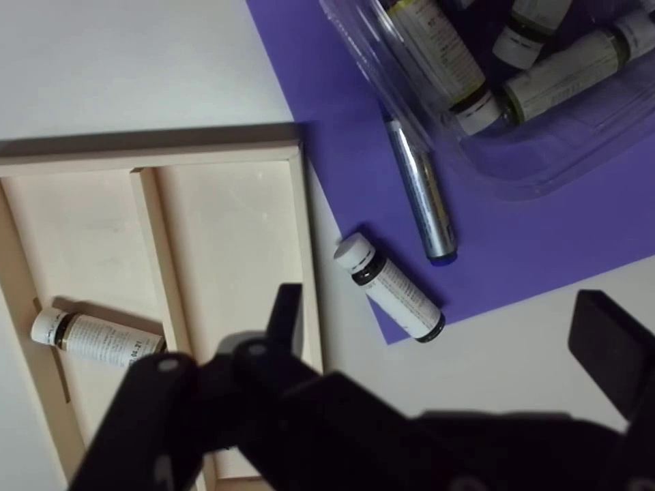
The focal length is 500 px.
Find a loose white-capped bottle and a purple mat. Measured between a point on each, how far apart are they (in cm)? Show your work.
Loose white-capped bottle: at (398, 296), depth ≈ 29.1 cm
Purple mat: at (590, 238), depth ≈ 30.7 cm
Gap in the image plane ≈ 12.4 cm
Depth gap = 30.7 − 29.1 = 1.6 cm
Distance = √(gap in the image plane² + depth gap²) = √(12.4² + 1.6²) = 12.5 cm
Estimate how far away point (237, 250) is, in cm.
30.2
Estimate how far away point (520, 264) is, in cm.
31.2
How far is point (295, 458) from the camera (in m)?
0.098
